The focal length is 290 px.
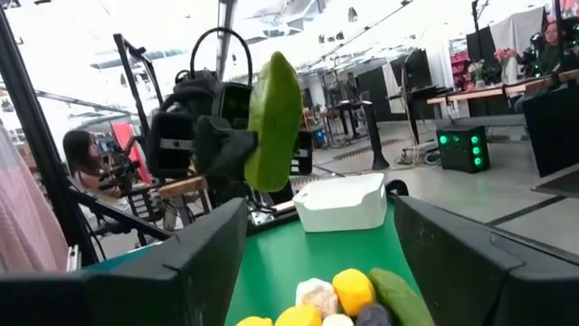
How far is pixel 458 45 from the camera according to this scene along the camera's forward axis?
4.753 meters

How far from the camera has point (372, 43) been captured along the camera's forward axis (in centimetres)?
597.9

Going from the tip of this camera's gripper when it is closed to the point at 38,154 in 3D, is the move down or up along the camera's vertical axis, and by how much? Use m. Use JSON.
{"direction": "up", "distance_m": 0.037}

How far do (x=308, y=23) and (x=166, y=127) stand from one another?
640.3 cm

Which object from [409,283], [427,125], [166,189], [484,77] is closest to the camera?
[409,283]

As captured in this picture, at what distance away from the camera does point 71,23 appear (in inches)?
171.85

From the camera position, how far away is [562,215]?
2305mm

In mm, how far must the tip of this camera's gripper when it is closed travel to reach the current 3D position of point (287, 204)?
821

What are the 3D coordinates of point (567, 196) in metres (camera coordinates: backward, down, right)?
(-2.570, 0.298, 2.475)

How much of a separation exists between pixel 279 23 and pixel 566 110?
15.714 ft

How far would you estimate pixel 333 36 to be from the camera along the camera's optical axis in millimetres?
6044

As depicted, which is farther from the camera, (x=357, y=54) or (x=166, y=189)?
(x=357, y=54)

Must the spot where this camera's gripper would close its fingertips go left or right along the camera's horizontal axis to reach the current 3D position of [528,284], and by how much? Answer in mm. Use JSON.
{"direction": "right", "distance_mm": 33}

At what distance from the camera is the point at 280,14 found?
583.2 cm

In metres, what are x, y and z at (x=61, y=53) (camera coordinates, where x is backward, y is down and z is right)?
(-4.362, -1.638, -3.446)

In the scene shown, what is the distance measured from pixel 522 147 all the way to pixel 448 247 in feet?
16.981

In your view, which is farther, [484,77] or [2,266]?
[484,77]

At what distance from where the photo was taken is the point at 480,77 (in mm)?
3670

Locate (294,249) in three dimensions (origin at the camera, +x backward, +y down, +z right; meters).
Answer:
(-0.637, 0.190, 0.011)

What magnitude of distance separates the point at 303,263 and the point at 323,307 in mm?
203

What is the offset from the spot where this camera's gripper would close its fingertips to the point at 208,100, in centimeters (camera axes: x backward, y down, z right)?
(-27.5, -10.0, -11.7)

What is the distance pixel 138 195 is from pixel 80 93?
3.160 meters

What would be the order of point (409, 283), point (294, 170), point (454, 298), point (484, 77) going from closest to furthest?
point (454, 298), point (294, 170), point (409, 283), point (484, 77)

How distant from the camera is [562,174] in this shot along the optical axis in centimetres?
300.8

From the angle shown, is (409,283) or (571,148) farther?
(571,148)

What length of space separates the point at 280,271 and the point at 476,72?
4.170 metres

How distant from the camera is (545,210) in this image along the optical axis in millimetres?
2441
